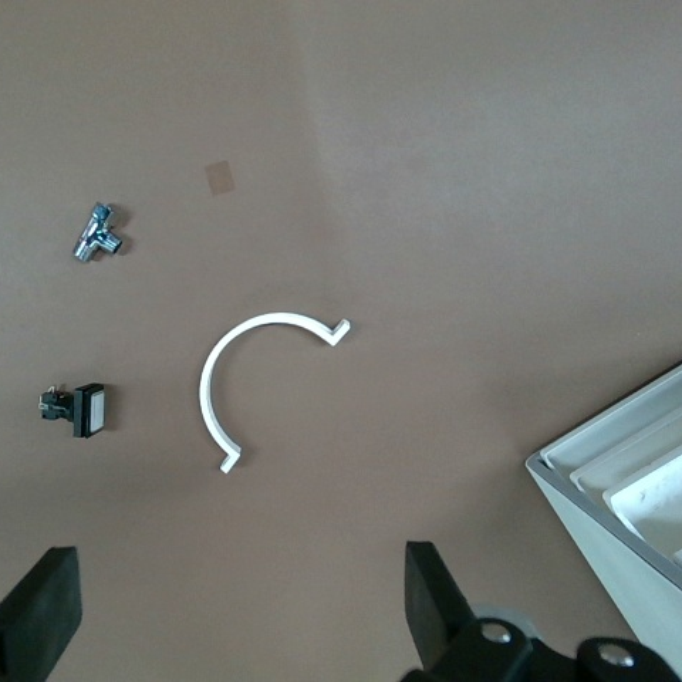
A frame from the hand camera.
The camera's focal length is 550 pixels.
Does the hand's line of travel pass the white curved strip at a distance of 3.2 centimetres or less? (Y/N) N
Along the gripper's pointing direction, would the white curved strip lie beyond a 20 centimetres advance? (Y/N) Y
